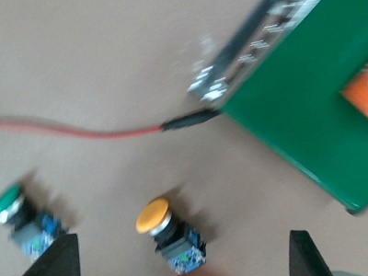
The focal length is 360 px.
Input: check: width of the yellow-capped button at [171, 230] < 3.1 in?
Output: yes
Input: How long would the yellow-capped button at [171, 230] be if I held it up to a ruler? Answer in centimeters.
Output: 8.3 cm
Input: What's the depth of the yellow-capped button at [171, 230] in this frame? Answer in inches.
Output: 14.1 in
